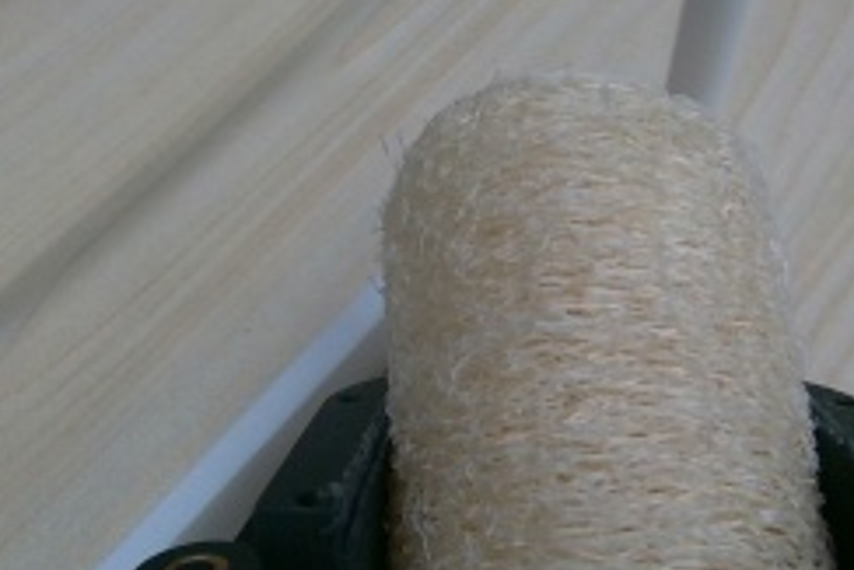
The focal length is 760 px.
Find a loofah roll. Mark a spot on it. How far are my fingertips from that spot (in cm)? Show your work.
Where the fingertips would meet: pixel (586, 438), depth ≈ 11.4 cm
Loofah roll: pixel (603, 477), depth ≈ 5.7 cm
Forward = object depth - fingertip depth = 5.7 - 11.4 = -5.7 cm
Right of the fingertips ≈ -0.3 cm
Down from the fingertips ≈ -0.1 cm
Straight-line distance = √(forward² + right² + down²) = √((-5.7)² + (-0.3)² + (-0.1)²) = 5.7 cm
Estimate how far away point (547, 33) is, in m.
0.175
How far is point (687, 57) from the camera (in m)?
0.095
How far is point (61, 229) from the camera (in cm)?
15.4
